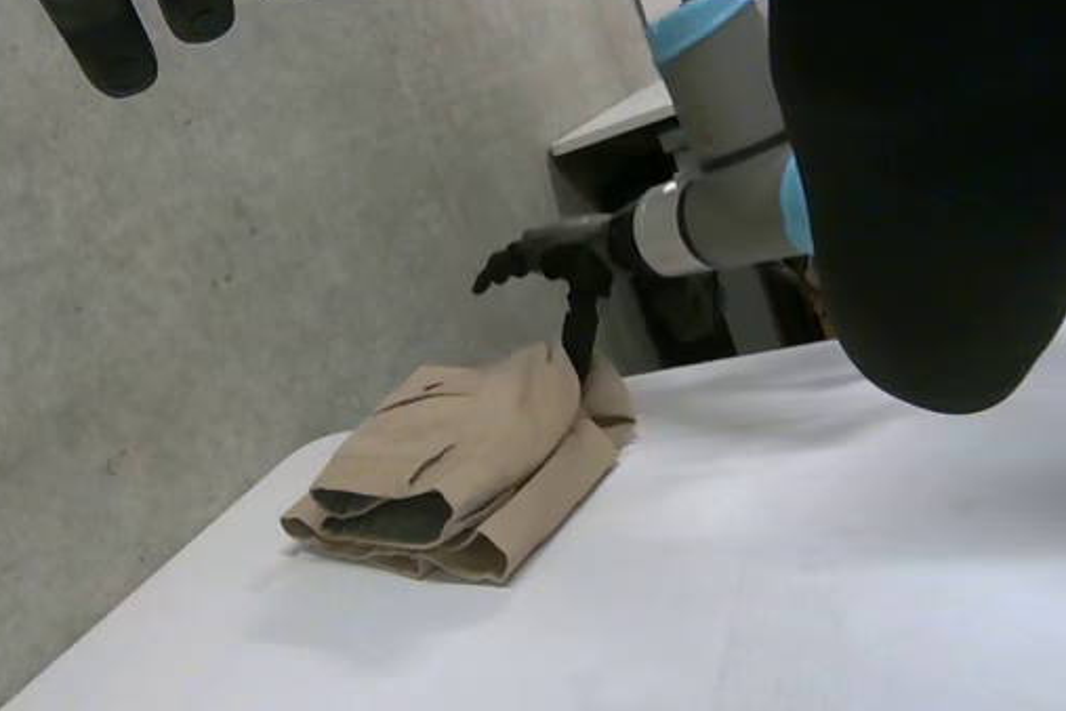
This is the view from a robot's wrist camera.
(1) Test: the tan cloth seen at (474, 461) width greater than 400 millimeters? (yes/no)
Solution: no
